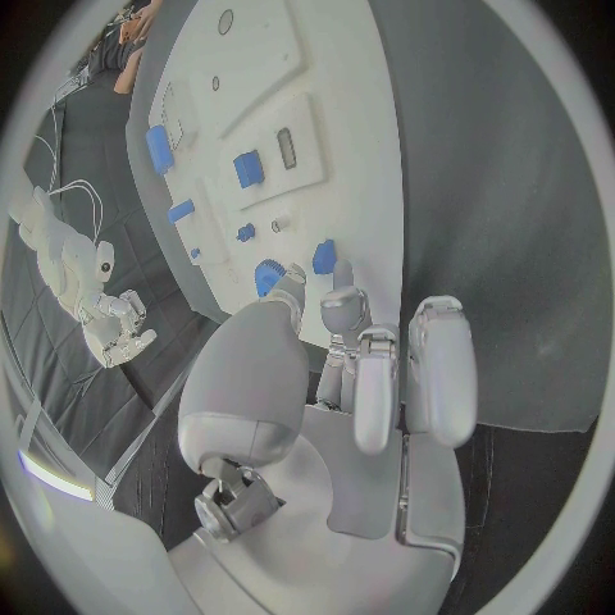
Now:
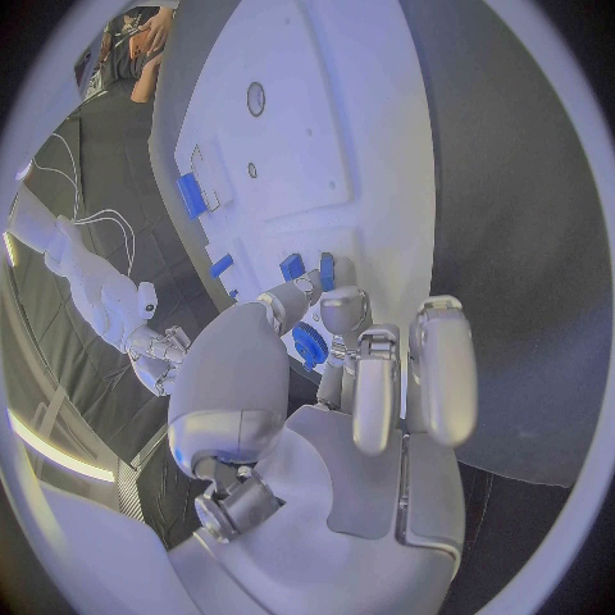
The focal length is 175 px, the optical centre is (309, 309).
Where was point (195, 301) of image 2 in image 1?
[167, 301]
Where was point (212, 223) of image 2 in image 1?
[176, 175]
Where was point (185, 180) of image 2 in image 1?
[154, 131]
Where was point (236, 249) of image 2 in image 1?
[198, 192]
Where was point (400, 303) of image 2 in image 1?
[368, 166]
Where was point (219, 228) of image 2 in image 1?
[184, 179]
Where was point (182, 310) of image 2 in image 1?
[153, 310]
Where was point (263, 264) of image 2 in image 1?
[223, 197]
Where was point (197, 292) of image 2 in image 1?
[170, 291]
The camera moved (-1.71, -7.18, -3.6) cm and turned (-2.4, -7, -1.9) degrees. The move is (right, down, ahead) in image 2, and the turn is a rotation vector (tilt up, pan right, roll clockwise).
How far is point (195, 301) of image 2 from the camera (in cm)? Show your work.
In image 1: (167, 301)
Lens distortion: too large to triangulate
Estimated depth ≈ 111.5 cm
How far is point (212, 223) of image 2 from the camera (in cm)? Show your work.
In image 1: (176, 175)
Lens distortion: too large to triangulate
Estimated depth ≈ 26.7 cm
